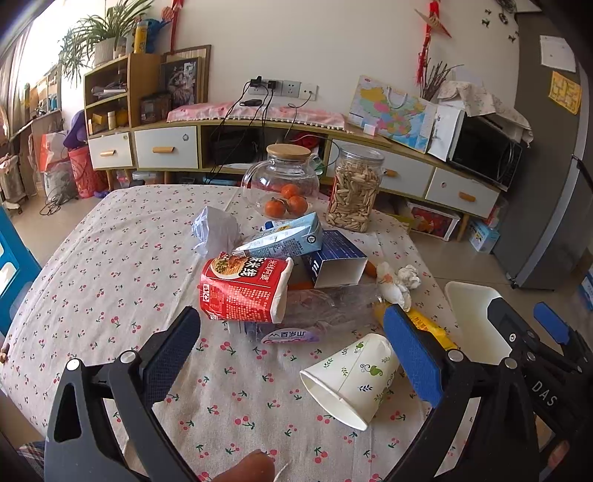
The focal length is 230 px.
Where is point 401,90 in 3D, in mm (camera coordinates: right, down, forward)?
(544, -765, 841)

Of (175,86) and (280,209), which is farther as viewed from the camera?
(175,86)

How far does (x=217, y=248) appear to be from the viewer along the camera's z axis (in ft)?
1.003

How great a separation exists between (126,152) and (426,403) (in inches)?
54.09

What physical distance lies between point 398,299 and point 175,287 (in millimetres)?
299

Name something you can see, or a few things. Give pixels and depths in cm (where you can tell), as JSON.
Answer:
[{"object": "paper cup", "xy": [352, 377], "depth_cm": 16.9}, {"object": "red noodle cup", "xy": [244, 287], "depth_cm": 19.8}, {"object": "tipped blue-and-white milk carton", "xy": [284, 237], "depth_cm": 27.8}, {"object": "crushed clear plastic bottle", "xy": [315, 316]}, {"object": "open dark blue box", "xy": [334, 262], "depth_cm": 26.2}, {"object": "crumpled plastic bag", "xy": [215, 227], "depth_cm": 29.7}]

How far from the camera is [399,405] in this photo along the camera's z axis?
0.607ft

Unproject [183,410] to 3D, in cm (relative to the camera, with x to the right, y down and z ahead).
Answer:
(-10.7, 16.2, 16.2)

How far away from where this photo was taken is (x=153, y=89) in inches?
32.94

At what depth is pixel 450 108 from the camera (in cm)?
69.8

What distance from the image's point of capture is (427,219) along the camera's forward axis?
1034 millimetres

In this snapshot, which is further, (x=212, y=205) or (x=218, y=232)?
(x=212, y=205)

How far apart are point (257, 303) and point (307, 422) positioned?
132 millimetres

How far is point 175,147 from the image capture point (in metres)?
0.865

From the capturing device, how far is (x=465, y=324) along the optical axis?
48.6 cm

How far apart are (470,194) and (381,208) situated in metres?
0.502

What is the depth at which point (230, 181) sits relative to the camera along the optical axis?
1011mm

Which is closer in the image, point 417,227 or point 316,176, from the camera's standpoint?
point 316,176
